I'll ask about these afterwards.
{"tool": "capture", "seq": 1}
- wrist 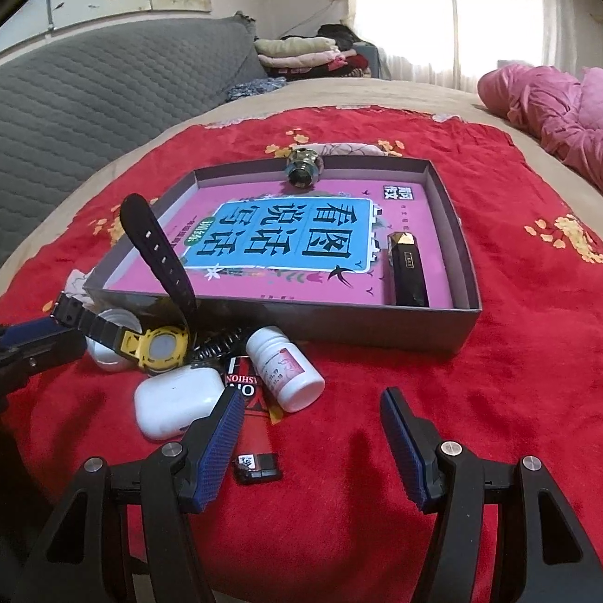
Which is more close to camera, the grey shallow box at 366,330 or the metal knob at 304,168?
The grey shallow box.
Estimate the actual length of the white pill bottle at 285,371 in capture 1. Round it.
2in.
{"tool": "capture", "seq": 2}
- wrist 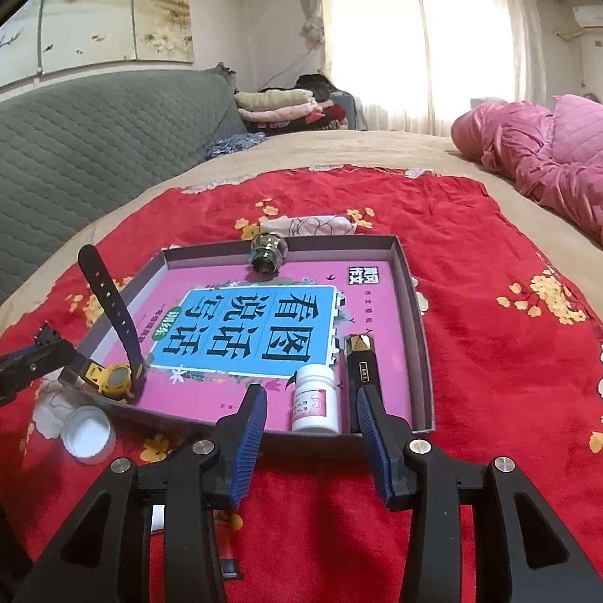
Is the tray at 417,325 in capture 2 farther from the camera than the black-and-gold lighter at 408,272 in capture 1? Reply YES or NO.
YES.
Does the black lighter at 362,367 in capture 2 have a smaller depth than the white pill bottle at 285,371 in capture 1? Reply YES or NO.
NO.
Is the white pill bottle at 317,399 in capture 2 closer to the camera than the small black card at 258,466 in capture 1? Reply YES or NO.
NO.
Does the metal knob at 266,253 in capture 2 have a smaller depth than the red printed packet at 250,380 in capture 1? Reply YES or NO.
NO.
